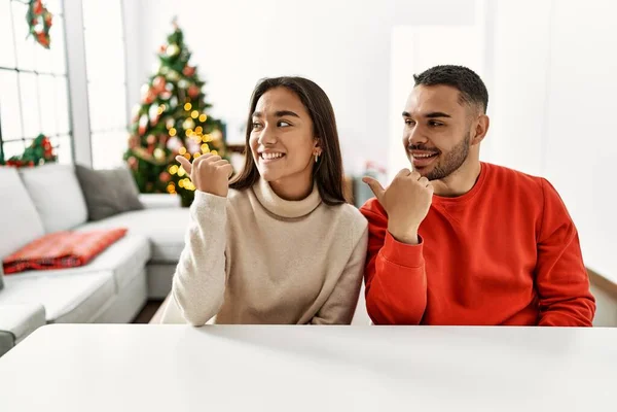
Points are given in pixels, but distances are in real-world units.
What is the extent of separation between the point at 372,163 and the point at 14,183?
3.93 metres

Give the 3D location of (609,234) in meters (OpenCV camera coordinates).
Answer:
(1.21, 0.11, 2.29)

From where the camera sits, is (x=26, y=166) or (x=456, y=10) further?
(x=456, y=10)

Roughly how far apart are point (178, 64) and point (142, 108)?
53 centimetres

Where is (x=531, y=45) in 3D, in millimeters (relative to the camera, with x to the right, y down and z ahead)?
(1240, -891, 3162)

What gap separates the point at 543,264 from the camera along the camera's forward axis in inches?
56.9

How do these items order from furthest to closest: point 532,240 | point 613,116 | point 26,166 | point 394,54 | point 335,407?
point 394,54
point 26,166
point 613,116
point 532,240
point 335,407

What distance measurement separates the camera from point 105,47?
17.8ft

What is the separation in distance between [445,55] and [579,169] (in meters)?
3.15

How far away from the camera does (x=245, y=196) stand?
1464 millimetres

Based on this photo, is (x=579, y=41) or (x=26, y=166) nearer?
(x=579, y=41)

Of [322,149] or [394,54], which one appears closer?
[322,149]

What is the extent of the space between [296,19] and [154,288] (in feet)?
12.1

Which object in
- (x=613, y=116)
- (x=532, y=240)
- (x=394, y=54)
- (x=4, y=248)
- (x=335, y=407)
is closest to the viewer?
(x=335, y=407)

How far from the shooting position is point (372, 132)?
634 centimetres

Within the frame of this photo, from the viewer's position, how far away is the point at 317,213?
1.44 m

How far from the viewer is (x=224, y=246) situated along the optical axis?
50.0 inches

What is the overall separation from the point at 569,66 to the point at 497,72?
957 millimetres

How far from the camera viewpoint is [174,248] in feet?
11.8

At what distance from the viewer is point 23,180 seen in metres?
3.37

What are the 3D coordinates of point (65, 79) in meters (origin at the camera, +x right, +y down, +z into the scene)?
(-1.95, -1.01, 4.54)

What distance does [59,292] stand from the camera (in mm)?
2365

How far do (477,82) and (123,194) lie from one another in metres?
3.32
